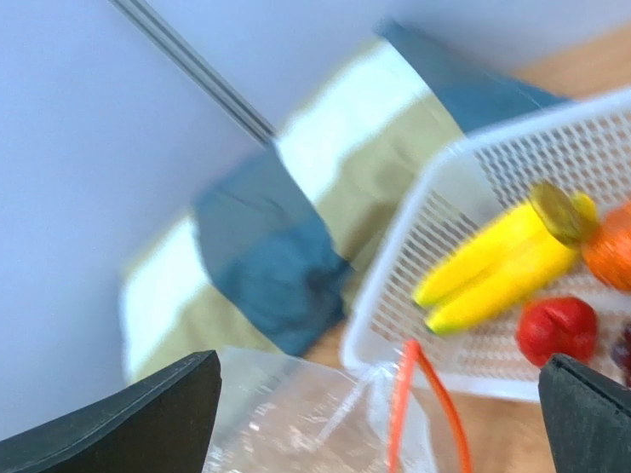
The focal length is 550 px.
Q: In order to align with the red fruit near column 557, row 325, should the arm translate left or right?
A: Right
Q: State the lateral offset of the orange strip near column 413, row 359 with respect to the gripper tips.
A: 24 mm right
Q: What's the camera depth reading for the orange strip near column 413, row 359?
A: Roughly 361 mm
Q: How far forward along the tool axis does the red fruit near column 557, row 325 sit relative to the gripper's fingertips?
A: Roughly 171 mm
